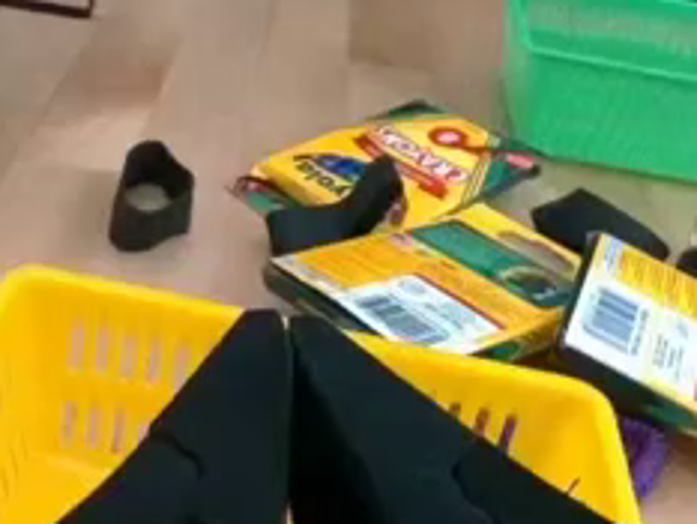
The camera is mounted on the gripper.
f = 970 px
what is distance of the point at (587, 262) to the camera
The point at (587, 262) sits about 37.8 centimetres away.
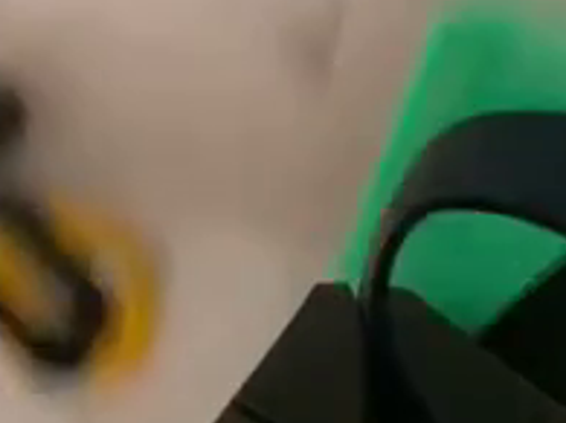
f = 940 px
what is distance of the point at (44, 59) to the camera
The point at (44, 59) sits about 25.1 centimetres away.
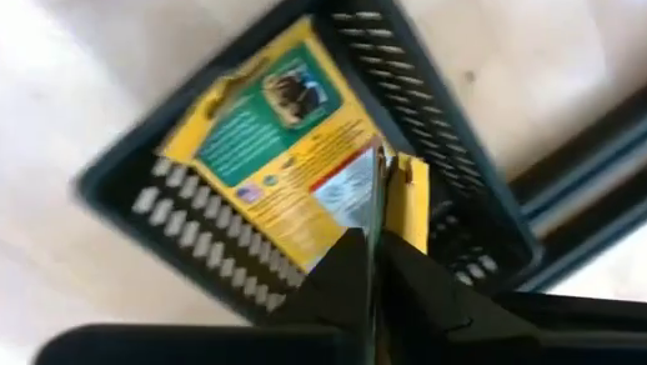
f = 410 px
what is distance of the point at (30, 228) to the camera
The point at (30, 228) sits about 18.7 centimetres away.
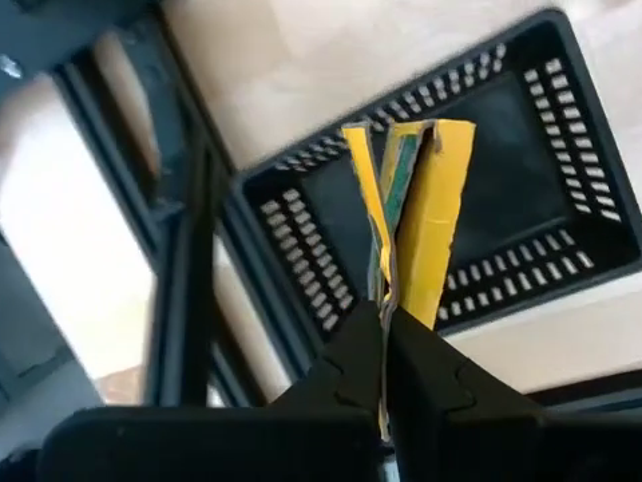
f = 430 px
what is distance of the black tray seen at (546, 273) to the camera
The black tray seen at (546, 273) sits about 22.7 centimetres away.
